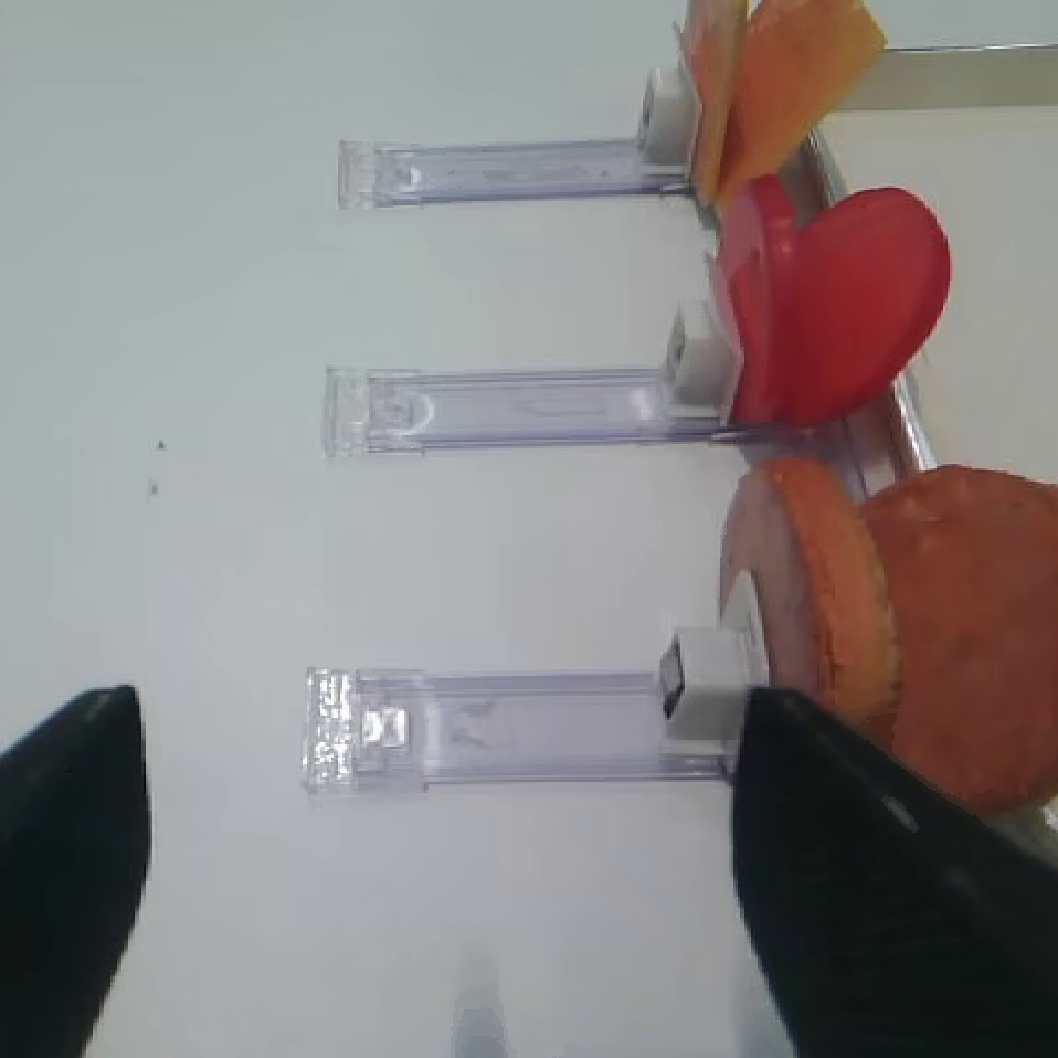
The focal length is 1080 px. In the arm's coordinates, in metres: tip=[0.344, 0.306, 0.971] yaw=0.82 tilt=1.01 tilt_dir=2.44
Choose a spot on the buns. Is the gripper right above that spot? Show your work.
Buns: at (959, 628)
Spot straight below the gripper: (493, 1047)
Offset right in the image: about 0.125 m
Offset up in the image: about 0.085 m
Image right, in the arm's axes = (cos(yaw), sin(yaw)) = (cos(0.82), sin(0.82)) = (0.682, 0.731)
Image up, in the arm's axes = (-sin(yaw), cos(yaw)) = (-0.731, 0.682)
Move = offset right * image right + offset up * image up = 0.125 * (0.682, 0.731) + 0.085 * (-0.731, 0.682) = (0.023, 0.149) m
Target = tip + move = (0.344, 0.306) + (0.023, 0.149) = (0.367, 0.455) m
Distance to move = sqrt(0.023^2 + 0.149^2) = 0.151 m
Lined up (within 0.02 m)? 0.151 >= 0.02, so no
